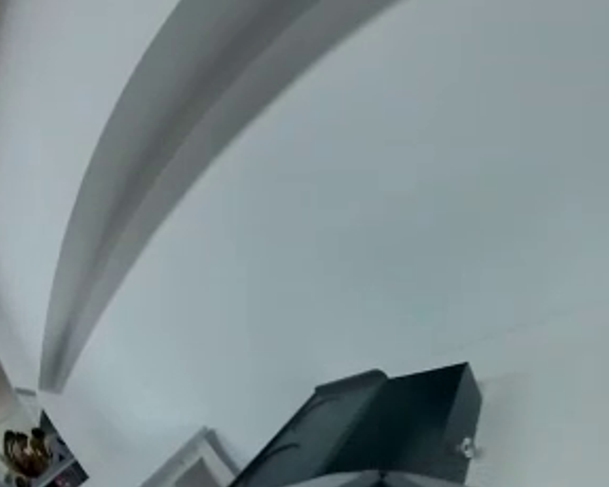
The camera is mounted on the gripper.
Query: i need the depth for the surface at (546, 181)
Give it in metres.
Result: 0.345 m.
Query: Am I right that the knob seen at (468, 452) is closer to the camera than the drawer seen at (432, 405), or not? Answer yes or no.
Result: Yes.
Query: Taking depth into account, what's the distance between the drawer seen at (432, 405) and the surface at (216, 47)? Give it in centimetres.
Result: 70.8 cm.
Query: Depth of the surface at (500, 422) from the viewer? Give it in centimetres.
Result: 24.5 cm.
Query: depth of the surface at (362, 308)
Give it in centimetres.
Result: 54.8 cm.
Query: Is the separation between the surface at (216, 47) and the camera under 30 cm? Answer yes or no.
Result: No.
